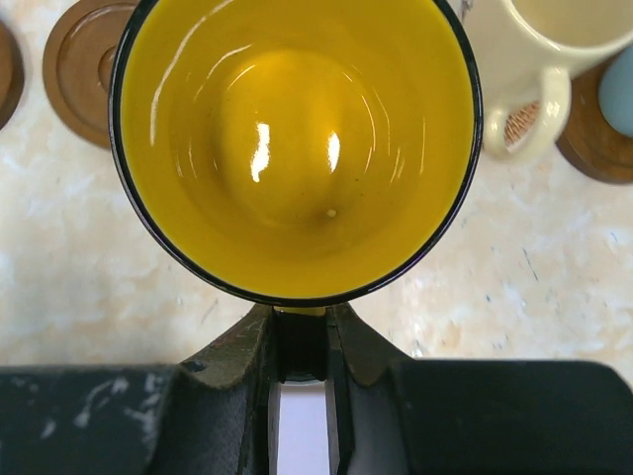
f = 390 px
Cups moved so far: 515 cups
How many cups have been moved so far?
515 cups
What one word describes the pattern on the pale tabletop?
Marbled
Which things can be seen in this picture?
Cups, brown coasters, a tabletop and a gripper
Can you tell how far the surface at (224, 21) is from the camera? Tell me briefly.
The surface at (224, 21) sits about 102mm away.
how far is it the yellow cup at pixel (297, 147) to the surface at (224, 21)
Tell me briefly.
~41mm
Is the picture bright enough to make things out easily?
Yes, it's brightly lit
Depth-wise, which is further back, the yellow cup at pixel (297, 147) or the surface at (485, 250)? Tell me briefly.
the surface at (485, 250)
As seen in the photo, which lies farther from the camera: the surface at (584, 92) or the surface at (436, 24)? Tell me briefly.
The more distant is the surface at (584, 92).
